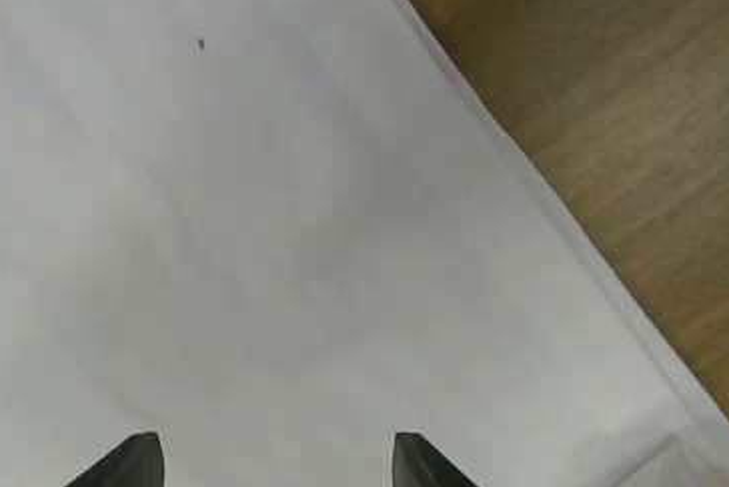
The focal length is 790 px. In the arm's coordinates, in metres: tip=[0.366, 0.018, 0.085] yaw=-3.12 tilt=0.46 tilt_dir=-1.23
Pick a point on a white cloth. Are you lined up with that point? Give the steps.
White cloth: pixel (53, 159)
Going straight down, the gripper lands at: (322, 314)
Error right in the image: about -0.069 m
Error up in the image: about 0.041 m
Image right, in the arm's axes = (cos(yaw), sin(yaw)) = (cos(-3.12), sin(-3.12)) = (-1.000, -0.022)
Image up, in the arm's axes = (-sin(yaw), cos(yaw)) = (0.022, -1.000)
Move = error right * image right + error up * image up = -0.069 * (-1.000, -0.022) + 0.041 * (0.022, -1.000) = (0.070, -0.039) m
Goal = tip + move = (0.366, 0.018) + (0.070, -0.039) = (0.436, -0.021) m
Distance to move = sqrt(0.070^2 + (-0.039)^2) = 0.080 m
Lined up (within 0.02 m)? 0.080 >= 0.02, so no
